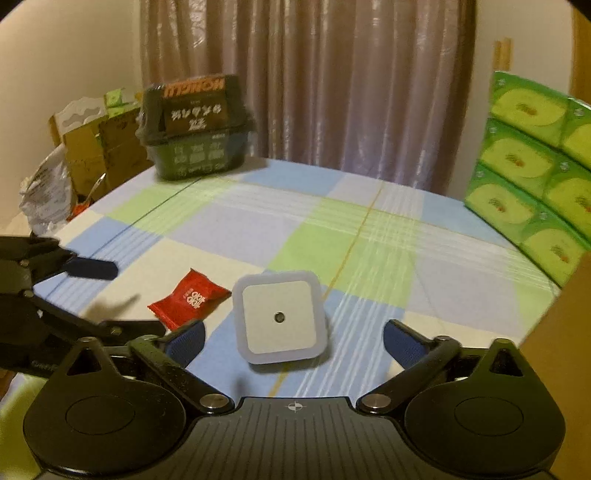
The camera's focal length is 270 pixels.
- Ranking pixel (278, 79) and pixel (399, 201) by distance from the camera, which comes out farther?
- pixel (278, 79)
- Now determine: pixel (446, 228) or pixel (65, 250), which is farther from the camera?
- pixel (446, 228)
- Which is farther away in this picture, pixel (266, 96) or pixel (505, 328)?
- pixel (266, 96)
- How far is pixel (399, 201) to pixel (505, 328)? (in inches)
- around 10.0 in
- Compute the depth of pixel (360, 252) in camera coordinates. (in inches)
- around 12.1 in
